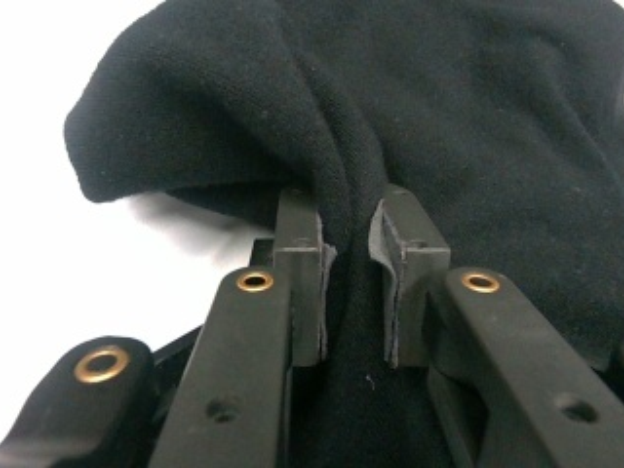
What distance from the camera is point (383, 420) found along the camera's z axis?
0.086m

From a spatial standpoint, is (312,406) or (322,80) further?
(322,80)

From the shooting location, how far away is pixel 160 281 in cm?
12.8

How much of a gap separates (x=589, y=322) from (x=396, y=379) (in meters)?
0.055

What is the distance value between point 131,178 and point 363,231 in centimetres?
6.1

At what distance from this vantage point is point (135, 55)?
0.312ft

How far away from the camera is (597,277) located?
10.8 centimetres

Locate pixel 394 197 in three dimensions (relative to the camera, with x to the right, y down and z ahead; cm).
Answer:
(2.0, -0.9, 10.0)

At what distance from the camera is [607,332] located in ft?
0.342

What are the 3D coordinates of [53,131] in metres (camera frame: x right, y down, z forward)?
(-0.091, -0.036, 0.147)

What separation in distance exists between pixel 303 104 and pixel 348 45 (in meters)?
0.067

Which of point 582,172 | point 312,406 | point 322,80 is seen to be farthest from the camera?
point 582,172

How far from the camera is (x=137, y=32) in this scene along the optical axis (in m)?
0.098

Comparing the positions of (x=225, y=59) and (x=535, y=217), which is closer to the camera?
(x=225, y=59)

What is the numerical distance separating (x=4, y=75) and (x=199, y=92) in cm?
11.0

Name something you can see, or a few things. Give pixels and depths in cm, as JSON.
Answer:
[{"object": "black garment", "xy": [486, 117], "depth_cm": 14.8}]

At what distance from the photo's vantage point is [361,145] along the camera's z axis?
107mm

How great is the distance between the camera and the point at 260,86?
0.316ft
